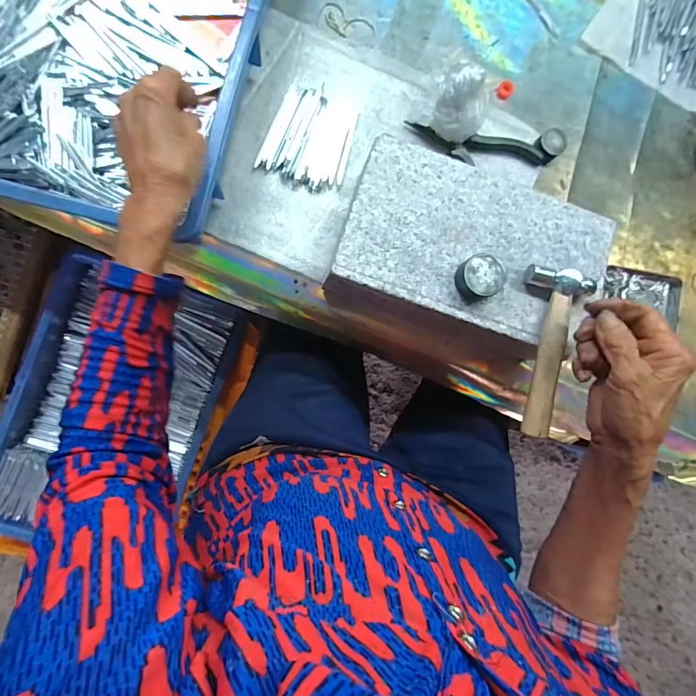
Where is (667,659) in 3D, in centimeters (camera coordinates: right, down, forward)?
(80.2, 78.8, 102.9)

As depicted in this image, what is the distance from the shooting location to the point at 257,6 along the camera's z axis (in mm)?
359

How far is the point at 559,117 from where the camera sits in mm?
488

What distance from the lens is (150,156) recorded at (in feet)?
0.891

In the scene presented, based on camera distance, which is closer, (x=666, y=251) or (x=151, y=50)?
(x=151, y=50)

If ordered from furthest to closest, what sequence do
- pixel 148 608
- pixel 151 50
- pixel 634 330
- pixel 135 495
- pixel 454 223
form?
pixel 151 50 → pixel 454 223 → pixel 634 330 → pixel 135 495 → pixel 148 608

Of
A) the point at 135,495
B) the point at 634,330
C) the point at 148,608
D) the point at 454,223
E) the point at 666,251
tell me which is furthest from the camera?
the point at 666,251

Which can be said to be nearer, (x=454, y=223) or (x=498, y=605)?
(x=498, y=605)

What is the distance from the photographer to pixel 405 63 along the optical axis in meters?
0.465

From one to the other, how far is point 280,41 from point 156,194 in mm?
298

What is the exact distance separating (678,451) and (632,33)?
1.674 ft

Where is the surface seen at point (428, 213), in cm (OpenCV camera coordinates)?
(7.2, -12.3, 37.1)

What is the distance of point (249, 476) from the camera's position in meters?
0.411

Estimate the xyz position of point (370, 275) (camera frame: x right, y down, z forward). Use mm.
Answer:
(18, -65, 359)

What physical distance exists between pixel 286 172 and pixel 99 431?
315mm

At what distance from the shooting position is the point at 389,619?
0.689 ft

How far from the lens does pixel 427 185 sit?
0.373m

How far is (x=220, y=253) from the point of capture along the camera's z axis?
428 mm

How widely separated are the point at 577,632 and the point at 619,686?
40 mm

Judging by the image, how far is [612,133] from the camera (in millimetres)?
499

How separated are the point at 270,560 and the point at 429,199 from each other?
324mm

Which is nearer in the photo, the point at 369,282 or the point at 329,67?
the point at 369,282

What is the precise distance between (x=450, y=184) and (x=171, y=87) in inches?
9.59
